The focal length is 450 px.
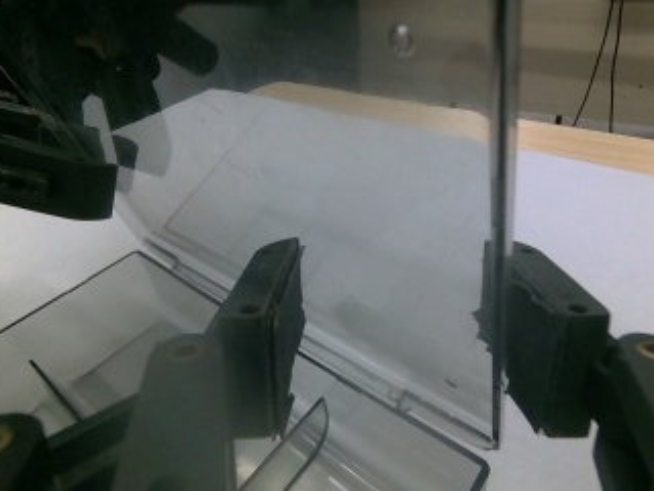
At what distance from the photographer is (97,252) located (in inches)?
12.11

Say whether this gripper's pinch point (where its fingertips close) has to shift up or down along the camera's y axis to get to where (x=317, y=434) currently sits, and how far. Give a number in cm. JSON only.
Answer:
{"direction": "down", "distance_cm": 6.6}

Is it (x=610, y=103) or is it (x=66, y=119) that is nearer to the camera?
(x=66, y=119)

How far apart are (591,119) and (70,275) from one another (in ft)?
4.76

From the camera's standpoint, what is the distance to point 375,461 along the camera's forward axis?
164mm

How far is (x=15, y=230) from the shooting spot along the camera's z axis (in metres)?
0.35

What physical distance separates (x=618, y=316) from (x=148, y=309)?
0.23m

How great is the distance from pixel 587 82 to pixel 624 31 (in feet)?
0.51

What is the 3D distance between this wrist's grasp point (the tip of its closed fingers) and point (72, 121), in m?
0.14

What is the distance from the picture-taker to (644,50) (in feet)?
3.69

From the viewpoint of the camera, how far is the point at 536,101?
1.36 meters

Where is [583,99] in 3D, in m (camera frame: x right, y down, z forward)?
(0.767, -0.437, 1.276)

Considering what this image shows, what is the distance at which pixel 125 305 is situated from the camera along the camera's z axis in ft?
0.79

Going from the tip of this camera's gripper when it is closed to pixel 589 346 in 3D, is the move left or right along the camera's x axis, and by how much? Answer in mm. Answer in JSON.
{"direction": "right", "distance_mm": 25}

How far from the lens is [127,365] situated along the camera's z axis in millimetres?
220

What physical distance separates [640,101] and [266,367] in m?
1.50

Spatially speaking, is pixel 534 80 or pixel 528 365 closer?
pixel 528 365

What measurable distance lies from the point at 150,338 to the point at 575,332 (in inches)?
8.30

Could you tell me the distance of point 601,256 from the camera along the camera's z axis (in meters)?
0.23

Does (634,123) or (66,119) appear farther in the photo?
(634,123)

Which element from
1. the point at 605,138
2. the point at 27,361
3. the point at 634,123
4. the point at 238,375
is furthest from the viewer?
the point at 634,123

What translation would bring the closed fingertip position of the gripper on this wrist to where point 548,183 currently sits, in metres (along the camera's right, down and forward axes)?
(0.133, -0.048, 0.176)

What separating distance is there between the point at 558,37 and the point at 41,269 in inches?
55.20

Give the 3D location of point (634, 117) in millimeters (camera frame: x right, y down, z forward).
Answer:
(889, -369, 1223)

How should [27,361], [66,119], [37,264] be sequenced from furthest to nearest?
[37,264], [27,361], [66,119]

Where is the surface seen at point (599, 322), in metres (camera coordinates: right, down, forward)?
(0.042, 0.012, 0.066)

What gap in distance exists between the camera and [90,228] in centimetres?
33.5
